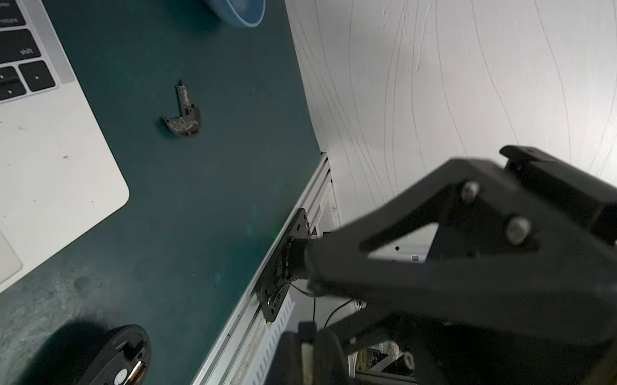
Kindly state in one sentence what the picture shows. The picture shows a dark teal desk with part of a laptop and a few other items on it, viewed beside a black mechanical structure.
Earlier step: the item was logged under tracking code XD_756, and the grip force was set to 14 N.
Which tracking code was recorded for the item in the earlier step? XD_756
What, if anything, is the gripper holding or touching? No object is clearly seen being held or touched by the gripper.
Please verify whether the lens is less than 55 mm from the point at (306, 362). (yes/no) No.
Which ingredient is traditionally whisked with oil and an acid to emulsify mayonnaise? Egg yolk
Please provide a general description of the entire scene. A dark teal work surface holds part of a silver laptop with black keys, a small dark grey object, part of a blue container and a dark rounded object near the lower edge. A black mechanical structure with visible bolts extends across the right side. A pale surface marked with thin wavy lines lies beyond the metal-railed edge of the work surface.
